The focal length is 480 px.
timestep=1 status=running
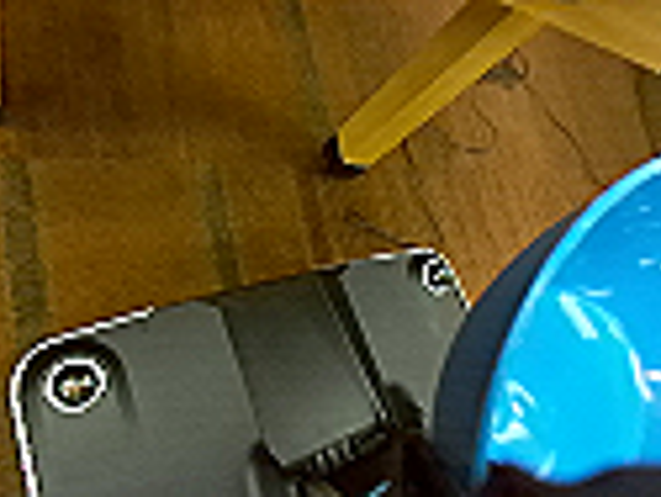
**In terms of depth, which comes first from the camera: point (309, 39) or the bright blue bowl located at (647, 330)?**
bright blue bowl located at (647, 330)

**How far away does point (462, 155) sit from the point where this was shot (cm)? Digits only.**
131.6

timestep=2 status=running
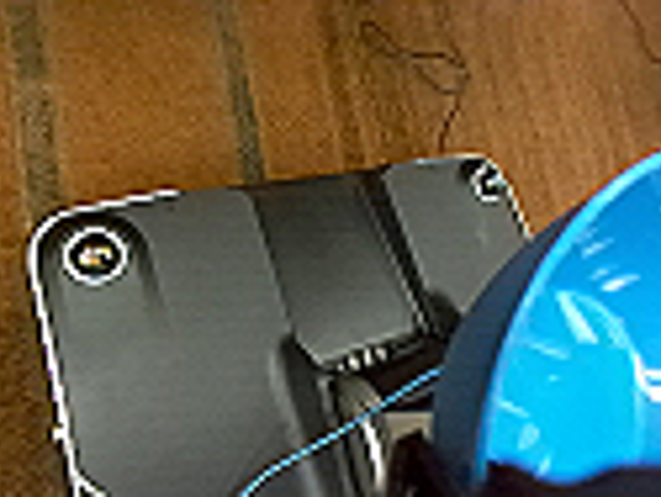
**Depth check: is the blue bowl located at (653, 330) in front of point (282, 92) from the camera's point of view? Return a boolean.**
true

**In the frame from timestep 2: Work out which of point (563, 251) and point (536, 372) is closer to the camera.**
point (563, 251)

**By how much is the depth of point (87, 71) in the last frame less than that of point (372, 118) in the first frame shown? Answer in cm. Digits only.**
19.5

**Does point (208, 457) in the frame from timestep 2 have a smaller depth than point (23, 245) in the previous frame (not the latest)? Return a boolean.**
true

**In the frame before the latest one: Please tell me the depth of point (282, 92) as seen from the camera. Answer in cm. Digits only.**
113.9

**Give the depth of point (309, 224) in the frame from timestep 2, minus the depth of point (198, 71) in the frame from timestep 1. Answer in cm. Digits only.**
-41.9

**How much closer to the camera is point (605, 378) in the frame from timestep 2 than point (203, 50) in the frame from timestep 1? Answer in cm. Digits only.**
88.6

